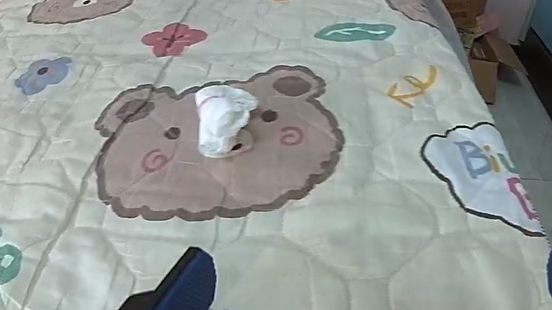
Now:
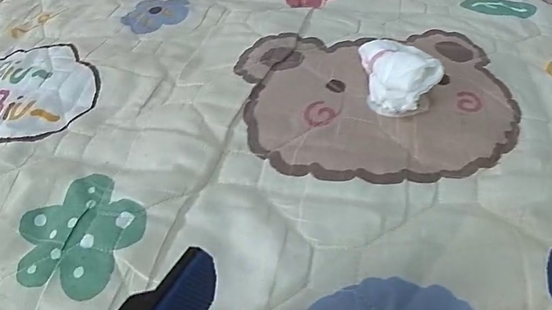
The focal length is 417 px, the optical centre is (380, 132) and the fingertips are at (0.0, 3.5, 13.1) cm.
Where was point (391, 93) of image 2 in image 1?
[210, 138]
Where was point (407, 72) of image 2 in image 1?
[218, 117]
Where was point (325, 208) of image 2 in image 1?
[148, 244]
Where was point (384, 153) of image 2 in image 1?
[203, 192]
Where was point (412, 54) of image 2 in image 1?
[229, 99]
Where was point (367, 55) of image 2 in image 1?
[198, 102]
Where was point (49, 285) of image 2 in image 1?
out of view
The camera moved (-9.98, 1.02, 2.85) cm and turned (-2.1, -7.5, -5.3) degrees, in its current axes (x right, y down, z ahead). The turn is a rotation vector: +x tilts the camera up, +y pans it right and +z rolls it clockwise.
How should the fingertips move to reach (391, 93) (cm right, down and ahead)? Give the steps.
Same point in image 1: (210, 138)
Lens distortion: too large to triangulate
Depth by eye ≈ 29.7 cm
Right of the camera = (x - centre x) · depth / focal length = (391 - 380) · 29.7 / 417 = 0.8 cm
Down from the camera = (y - centre y) · depth / focal length = (93 - 132) · 29.7 / 417 = -2.8 cm
From the fingertips = (right, down, depth) - fingertips = (0.8, -2.8, 29.7) - (0.0, 3.5, 13.1) = (0.8, -6.3, 16.6) cm
Between the fingers? no
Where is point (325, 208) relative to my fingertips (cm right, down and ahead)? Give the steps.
Same point in image 1: (148, 244)
Lens distortion: too large to triangulate
Depth by eye ≈ 24.1 cm
Right of the camera ≈ -3.3 cm
Down from the camera ≈ 4.5 cm
From the fingertips = (right, down, depth) - fingertips = (-3.3, 4.5, 24.1) - (0.0, 3.5, 13.1) = (-3.3, 1.0, 11.0) cm
Between the fingers? no
